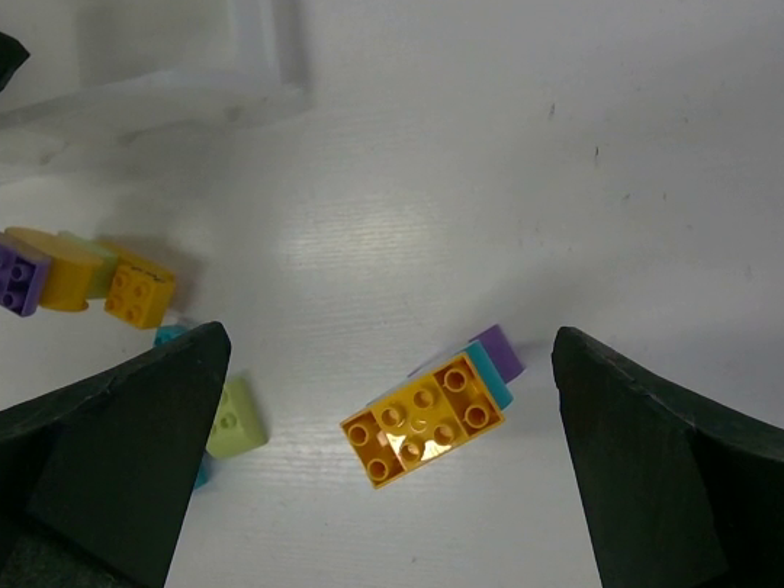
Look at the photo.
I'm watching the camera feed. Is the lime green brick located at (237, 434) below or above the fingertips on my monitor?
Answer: below
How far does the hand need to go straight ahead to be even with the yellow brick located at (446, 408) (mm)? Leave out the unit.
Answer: 23
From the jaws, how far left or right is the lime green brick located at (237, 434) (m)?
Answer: left 0.103
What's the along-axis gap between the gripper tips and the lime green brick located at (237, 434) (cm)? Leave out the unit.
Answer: 6.7
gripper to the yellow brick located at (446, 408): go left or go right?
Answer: right
